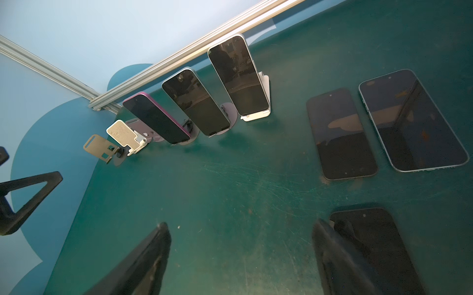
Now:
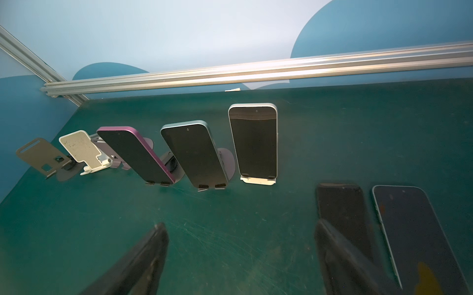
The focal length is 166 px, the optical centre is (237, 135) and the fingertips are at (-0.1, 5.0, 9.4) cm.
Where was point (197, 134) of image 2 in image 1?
[191, 83]
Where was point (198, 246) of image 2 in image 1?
[217, 177]
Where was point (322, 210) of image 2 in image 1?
[313, 119]
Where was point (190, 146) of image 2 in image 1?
[190, 97]
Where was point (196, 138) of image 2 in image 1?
[191, 88]
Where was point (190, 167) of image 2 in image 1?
[197, 118]
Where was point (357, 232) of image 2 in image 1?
[346, 126]
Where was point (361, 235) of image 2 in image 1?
[350, 127]
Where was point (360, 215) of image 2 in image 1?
[348, 111]
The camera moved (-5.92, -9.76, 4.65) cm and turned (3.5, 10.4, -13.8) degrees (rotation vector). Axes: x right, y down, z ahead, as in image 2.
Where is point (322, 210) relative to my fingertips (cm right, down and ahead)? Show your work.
Match in image 1: (313, 119)
Lens distortion: small, but non-square pixels can throw off triangulation
Depth ≈ 27.4 cm
Right of the camera ≈ 13.9 cm
Down from the camera ≈ 11.6 cm
From the fingertips = (right, down, depth) − fingertips = (13.9, 11.6, 27.4) − (-0.1, 5.0, 9.4) = (14.0, 6.6, 18.0) cm
Is that point where the fingertips would close? no
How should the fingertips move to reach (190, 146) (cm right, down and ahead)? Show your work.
Match in image 1: (190, 97)
Lens distortion: small
With the camera's turn undone = (190, 97) rotated by (-3.5, -10.4, 13.8) degrees = (167, 91)
Disparity in y = 91 − 146 = -55 px
Pixels from centre = 91 − 135 = -44 px
Depth = (focal length × move down − pixels from centre × move ahead) / disparity = (166 × (-9.76) − (-44) × 4.65) / (-55) = (-1620.16 − (-204.6)) / (-55) = -1415.56 / (-55) = 25.7 cm
Right of the camera = (x − centre x) × depth / focal length = (190 − 237) × 25.7 / 166 = -7.3 cm
Down from the camera = (y − centre y) × depth / focal length = (146 − 135) × 25.7 / 166 = 1.7 cm
From the fingertips = (right, down, depth) − fingertips = (-7.3, 1.7, 25.7) − (-0.1, 5.0, 9.4) = (-7.2, -3.3, 16.3) cm
Is that point where the fingertips would close? no
